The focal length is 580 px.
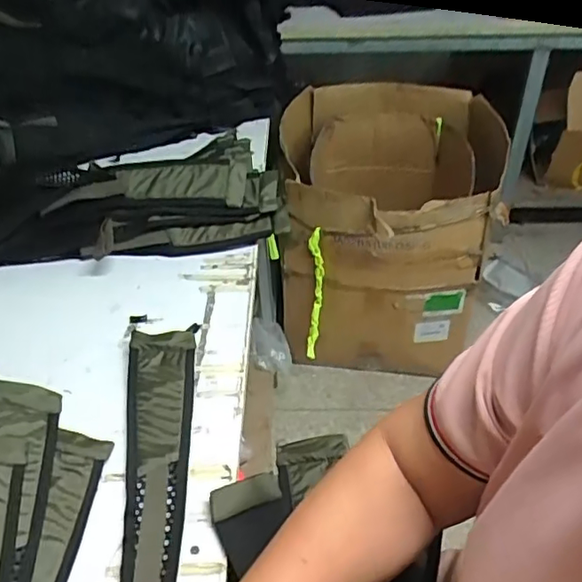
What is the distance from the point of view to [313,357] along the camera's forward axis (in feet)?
4.947

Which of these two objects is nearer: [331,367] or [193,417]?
[193,417]

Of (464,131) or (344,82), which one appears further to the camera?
(344,82)

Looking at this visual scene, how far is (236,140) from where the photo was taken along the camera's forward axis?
935 millimetres

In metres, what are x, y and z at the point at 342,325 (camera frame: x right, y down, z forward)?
(0.129, 0.085, 1.444)

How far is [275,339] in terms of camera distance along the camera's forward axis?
1386mm

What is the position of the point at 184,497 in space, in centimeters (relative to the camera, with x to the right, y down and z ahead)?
(-10.0, 19.2, 53.9)

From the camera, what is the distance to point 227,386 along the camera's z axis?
2.099 feet

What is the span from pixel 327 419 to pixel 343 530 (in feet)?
3.859

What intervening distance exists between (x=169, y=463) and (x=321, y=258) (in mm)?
843

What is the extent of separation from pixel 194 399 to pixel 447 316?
0.962 metres

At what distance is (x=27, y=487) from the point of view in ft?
1.711

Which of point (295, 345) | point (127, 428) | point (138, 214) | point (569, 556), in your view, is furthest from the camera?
point (295, 345)

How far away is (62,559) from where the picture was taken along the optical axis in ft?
1.636

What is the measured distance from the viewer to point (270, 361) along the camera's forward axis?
137.2 centimetres

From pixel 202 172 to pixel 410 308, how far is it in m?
0.732

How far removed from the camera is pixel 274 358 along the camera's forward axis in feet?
4.500

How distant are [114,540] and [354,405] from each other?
1.129m

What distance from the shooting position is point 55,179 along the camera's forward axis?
2.723 feet

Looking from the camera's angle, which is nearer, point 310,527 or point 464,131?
point 310,527

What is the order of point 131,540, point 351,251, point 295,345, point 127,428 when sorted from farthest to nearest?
point 295,345
point 351,251
point 127,428
point 131,540

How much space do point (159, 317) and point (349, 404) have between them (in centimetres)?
95.5

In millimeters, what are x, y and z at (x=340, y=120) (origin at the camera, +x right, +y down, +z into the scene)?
(142, -493, 1671)
